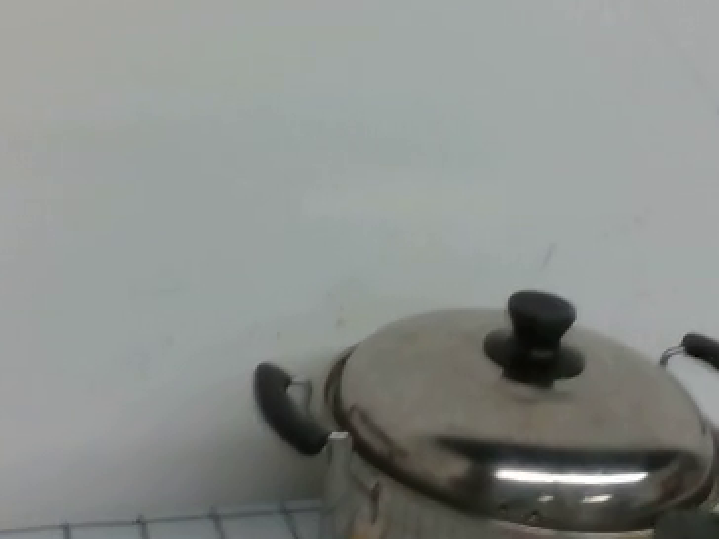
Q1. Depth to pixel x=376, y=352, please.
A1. 66.9 cm.

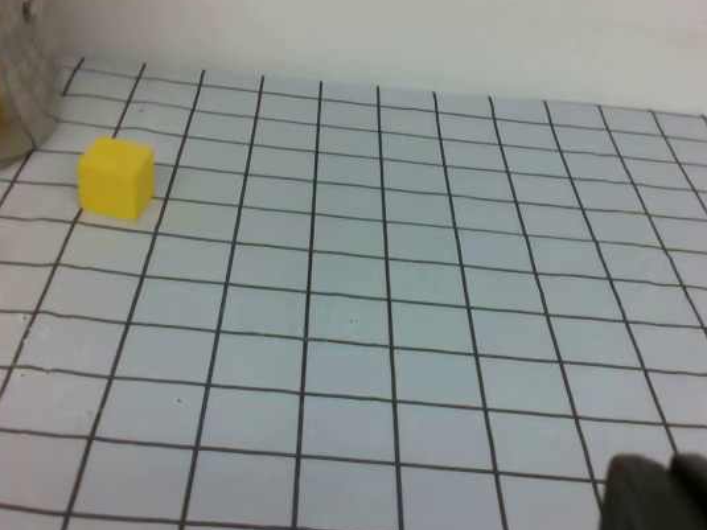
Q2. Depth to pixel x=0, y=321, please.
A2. 42.7 cm.

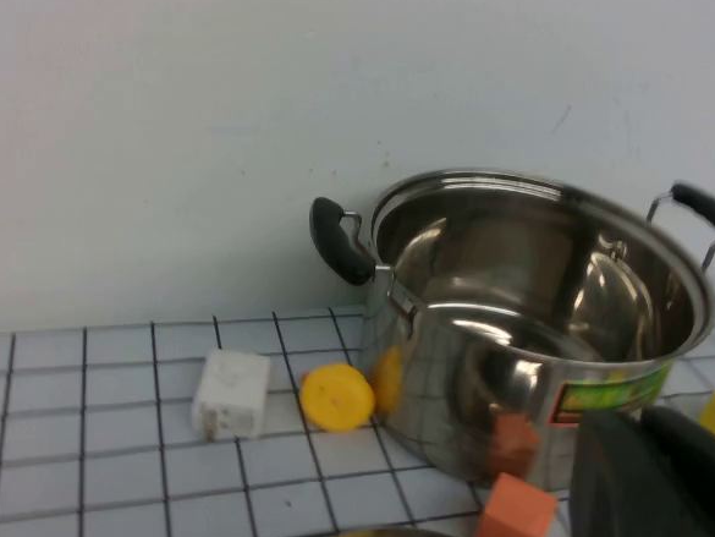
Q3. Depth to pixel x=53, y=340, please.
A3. 54.1 cm.

